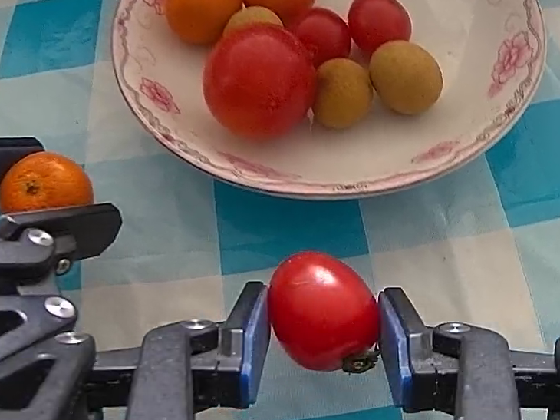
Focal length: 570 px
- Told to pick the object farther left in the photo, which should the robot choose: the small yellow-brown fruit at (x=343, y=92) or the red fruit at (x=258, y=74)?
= the red fruit
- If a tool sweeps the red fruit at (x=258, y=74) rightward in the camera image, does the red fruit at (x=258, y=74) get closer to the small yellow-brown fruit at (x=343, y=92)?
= yes
